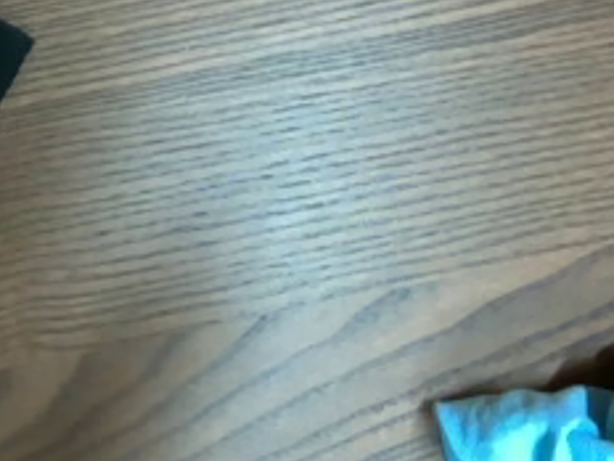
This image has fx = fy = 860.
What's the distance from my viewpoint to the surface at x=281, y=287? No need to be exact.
approximately 0.31 meters
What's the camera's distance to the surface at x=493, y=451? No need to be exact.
approximately 0.31 meters
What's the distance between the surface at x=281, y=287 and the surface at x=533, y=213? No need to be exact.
approximately 0.10 meters
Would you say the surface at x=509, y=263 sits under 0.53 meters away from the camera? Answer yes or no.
yes
